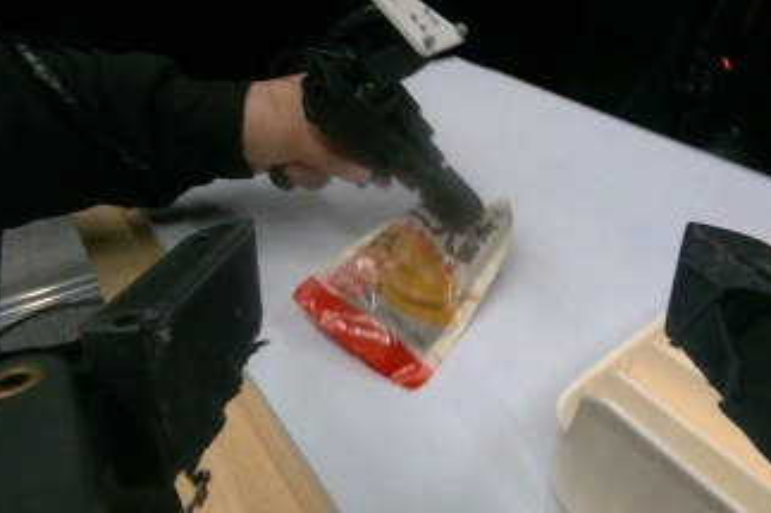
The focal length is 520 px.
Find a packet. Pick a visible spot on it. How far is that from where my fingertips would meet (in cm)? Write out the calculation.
Where the fingertips would meet: pixel (452, 266), depth ≈ 11.2 cm
Packet: pixel (392, 297), depth ≈ 32.1 cm
Ahead = object depth − fingertip depth = 32.1 − 11.2 = 20.9 cm
Right of the fingertips ≈ -2.0 cm
Down from the fingertips ≈ 3.4 cm
Total distance = √(ahead² + right² + down²) = √(20.9² + (-2.0)² + 3.4²) = 21.3 cm
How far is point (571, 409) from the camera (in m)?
0.220
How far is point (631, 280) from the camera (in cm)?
36.5
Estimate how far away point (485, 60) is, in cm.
167.5
